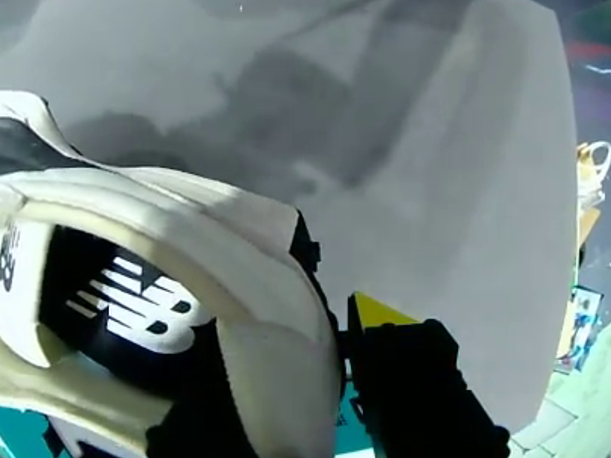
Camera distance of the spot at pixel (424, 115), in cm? 38.2cm.
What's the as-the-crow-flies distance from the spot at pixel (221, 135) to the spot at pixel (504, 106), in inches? 16.4in.
